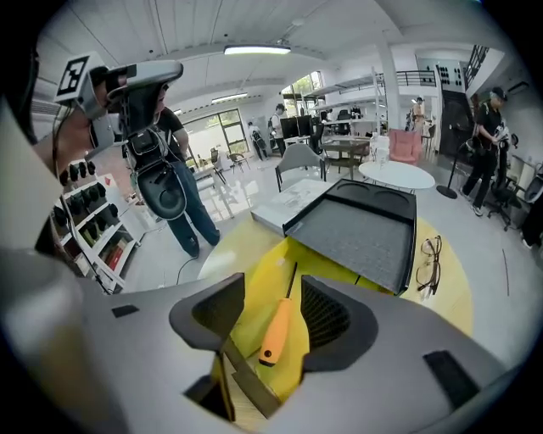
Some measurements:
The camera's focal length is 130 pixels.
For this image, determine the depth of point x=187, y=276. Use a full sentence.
Seen from the camera, point x=187, y=276 lies at a depth of 1.20 meters.
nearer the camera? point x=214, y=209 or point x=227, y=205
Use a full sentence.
In this photo, of point x=214, y=209 and point x=227, y=205, the one closer to the camera is point x=227, y=205.
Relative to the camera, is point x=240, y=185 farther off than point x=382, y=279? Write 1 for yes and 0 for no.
1
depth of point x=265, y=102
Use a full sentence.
The depth of point x=265, y=102 is 4.61 meters.
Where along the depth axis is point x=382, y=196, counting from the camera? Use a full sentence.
Measured from the camera, point x=382, y=196 is 0.23 meters away.
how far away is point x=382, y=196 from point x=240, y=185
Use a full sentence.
In the real scene, point x=240, y=185 and point x=382, y=196 are separated by 3.26 meters, point to point.
